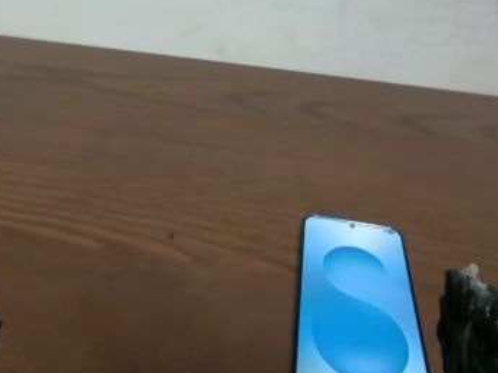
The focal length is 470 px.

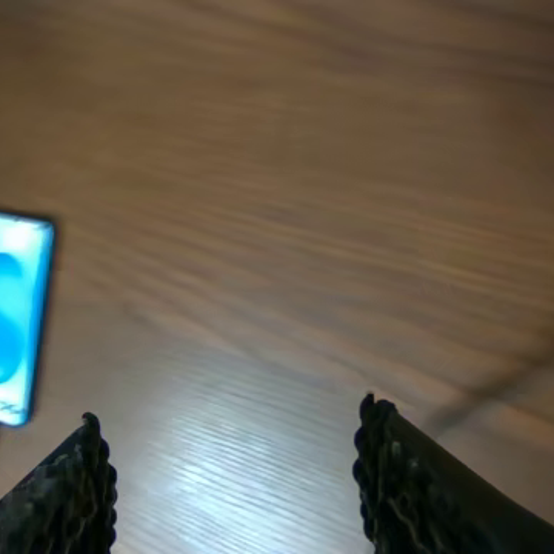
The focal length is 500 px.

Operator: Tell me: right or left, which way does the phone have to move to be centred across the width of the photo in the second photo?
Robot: right
